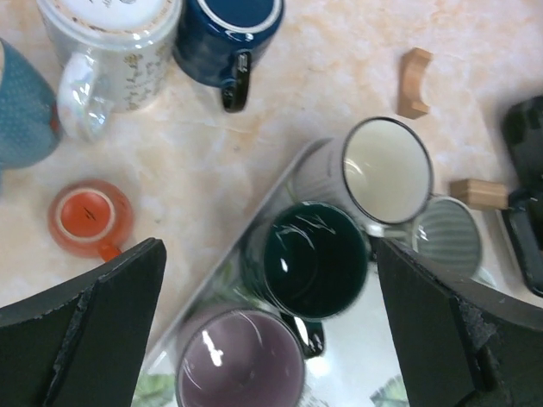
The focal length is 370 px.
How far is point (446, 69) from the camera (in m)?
0.472
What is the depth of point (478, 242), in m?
0.351
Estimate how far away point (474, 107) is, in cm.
48.0
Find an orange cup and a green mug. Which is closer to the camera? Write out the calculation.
Orange cup: at (90, 210), depth: about 26.3 cm
Green mug: at (305, 252), depth: about 35.6 cm
Compare the depths: 26.3 < 35.6
Closer: orange cup
